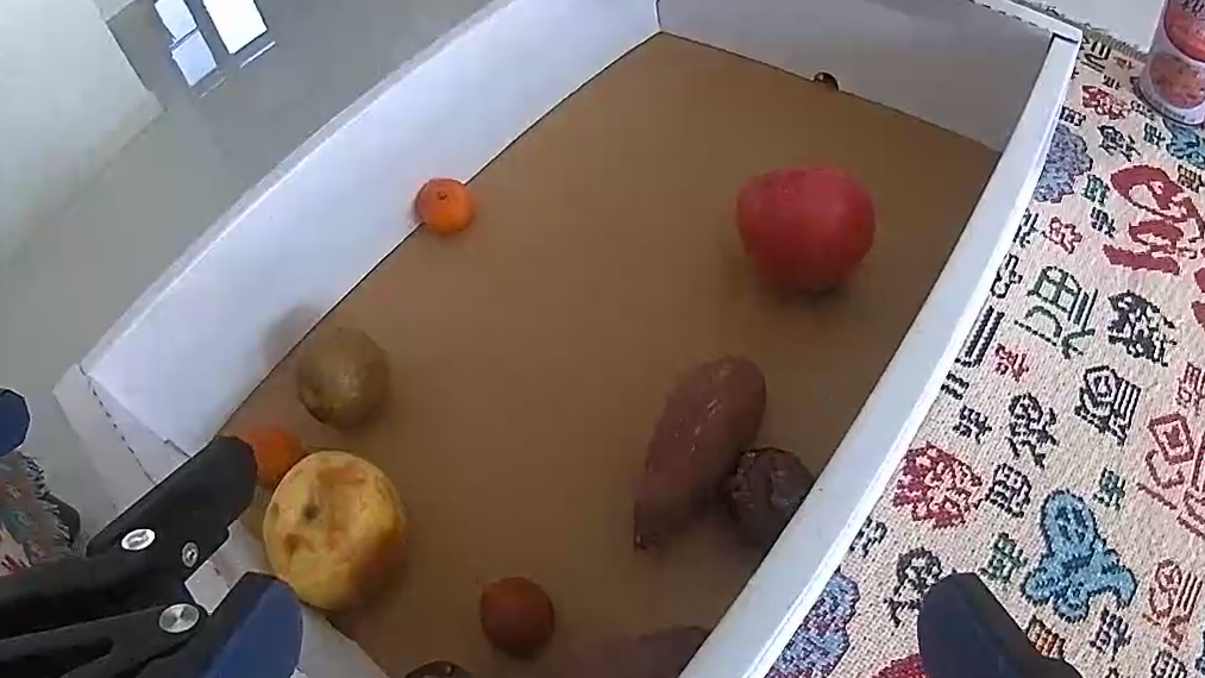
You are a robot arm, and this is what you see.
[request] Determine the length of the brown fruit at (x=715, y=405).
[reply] 8.3 cm
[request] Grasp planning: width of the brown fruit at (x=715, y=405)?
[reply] 3.3 cm
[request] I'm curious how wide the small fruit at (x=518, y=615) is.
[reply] 2.9 cm
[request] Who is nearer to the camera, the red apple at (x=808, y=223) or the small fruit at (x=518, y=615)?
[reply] The small fruit
